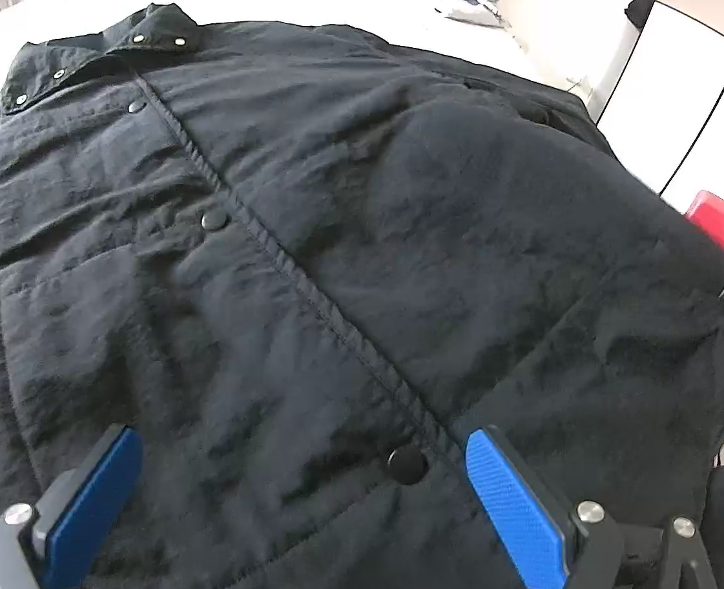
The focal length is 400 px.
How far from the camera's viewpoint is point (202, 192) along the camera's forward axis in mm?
223

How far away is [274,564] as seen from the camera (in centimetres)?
12.5

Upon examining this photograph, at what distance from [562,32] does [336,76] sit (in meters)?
1.68

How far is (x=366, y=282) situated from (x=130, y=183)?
0.534 feet

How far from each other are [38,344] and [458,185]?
0.27 meters

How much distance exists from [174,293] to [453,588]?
0.19 meters

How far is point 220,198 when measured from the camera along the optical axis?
22.2cm

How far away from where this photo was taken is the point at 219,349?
0.17 metres

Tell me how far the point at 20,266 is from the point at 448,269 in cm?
24.6

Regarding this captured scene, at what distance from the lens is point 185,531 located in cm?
12.4

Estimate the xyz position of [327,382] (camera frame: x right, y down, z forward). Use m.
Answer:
(-0.015, 0.040, 0.176)

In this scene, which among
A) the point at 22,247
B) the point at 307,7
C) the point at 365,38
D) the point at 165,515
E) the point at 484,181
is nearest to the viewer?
the point at 165,515

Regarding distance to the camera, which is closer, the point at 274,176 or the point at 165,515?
the point at 165,515

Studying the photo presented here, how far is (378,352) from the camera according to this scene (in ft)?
0.61

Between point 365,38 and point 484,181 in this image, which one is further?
point 365,38

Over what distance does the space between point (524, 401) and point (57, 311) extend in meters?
0.24

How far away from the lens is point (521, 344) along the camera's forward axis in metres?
0.20

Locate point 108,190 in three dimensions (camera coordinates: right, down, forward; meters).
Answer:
(-0.159, -0.070, 0.210)

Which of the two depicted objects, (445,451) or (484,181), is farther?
(484,181)

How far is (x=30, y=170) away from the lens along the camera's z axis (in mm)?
202

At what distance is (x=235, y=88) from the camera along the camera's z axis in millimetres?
288

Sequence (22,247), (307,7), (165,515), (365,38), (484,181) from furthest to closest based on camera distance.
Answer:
1. (307,7)
2. (365,38)
3. (484,181)
4. (22,247)
5. (165,515)

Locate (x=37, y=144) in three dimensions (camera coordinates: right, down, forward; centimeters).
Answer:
(-24.4, -12.5, 21.5)
